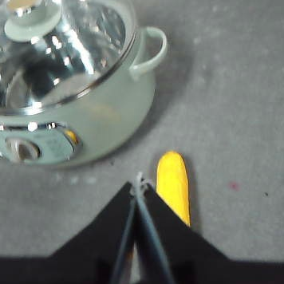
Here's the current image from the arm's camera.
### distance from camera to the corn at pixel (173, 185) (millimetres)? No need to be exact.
409 mm

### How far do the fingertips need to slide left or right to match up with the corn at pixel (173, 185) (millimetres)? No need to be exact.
37 mm right

